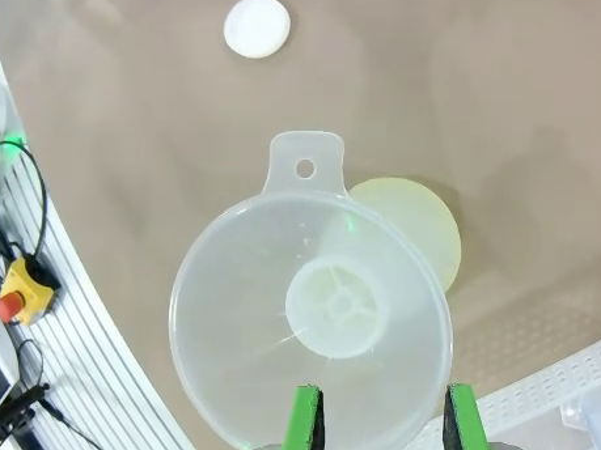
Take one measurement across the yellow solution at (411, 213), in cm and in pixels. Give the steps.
Actual size ≈ 8.9 cm
Opposite edges: (377, 178), (460, 263)
Apparent size = √((460 − 377)² + (263 − 178)²) = 119 px
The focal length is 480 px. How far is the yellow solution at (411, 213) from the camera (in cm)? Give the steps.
Distance = focal length × actual size / apparent size = 480 × 8.9 / 119 = 35.9 cm
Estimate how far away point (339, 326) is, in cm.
20.8
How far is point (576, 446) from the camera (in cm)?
37.6
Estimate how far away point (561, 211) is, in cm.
33.0
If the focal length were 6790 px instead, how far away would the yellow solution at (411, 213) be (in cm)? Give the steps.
Distance = focal length × actual size / apparent size = 6790 × 8.9 / 119 = 507.8 cm
